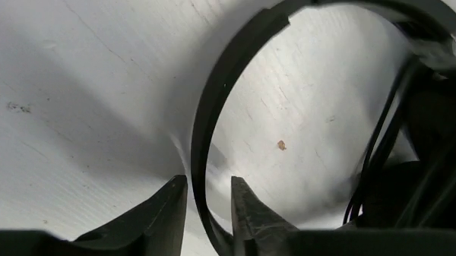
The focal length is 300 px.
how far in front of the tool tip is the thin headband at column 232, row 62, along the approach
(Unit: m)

0.021 m

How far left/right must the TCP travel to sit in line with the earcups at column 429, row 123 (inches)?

right 4.2 in

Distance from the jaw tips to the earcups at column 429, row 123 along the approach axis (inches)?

0.7 in

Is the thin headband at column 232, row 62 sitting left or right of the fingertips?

right

